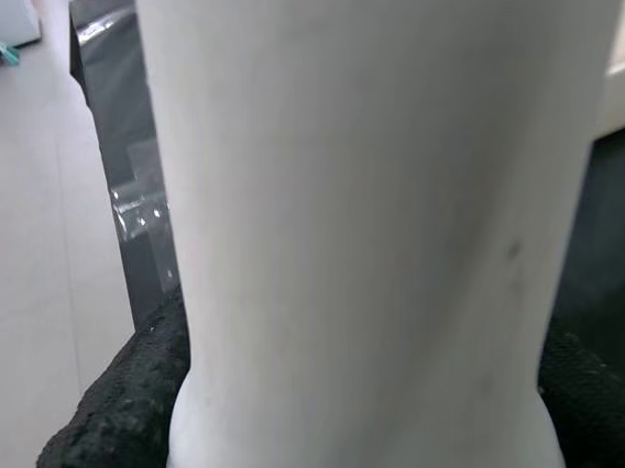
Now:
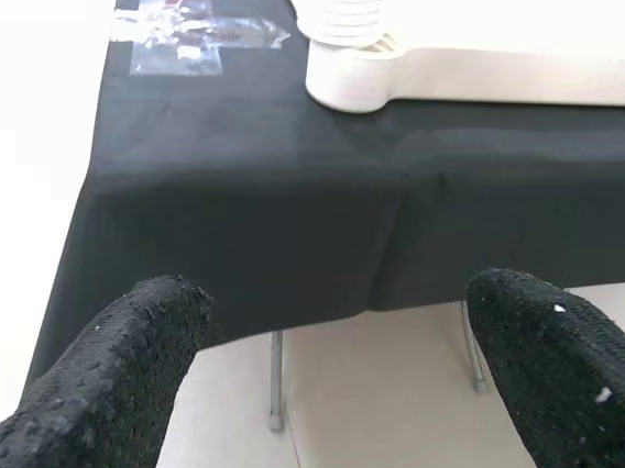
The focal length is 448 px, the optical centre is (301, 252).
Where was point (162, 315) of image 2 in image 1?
on the gripper
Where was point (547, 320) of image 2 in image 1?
on the gripper
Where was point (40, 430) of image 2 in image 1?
on the gripper
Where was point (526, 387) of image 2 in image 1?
on the gripper
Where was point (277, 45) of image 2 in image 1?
hidden
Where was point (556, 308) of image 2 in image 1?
on the gripper
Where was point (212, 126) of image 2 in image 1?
hidden
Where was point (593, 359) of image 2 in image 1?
on the gripper
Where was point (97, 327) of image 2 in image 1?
on the gripper
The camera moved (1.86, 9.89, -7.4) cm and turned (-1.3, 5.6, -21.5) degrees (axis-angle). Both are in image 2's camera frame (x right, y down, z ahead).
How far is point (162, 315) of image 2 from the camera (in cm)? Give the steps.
Same point in image 1: it moves with the camera, so can't triangulate
Depth by eye ~ 8.0 cm
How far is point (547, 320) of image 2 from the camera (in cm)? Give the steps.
Same point in image 1: it moves with the camera, so can't triangulate
Depth by eye ~ 7.4 cm
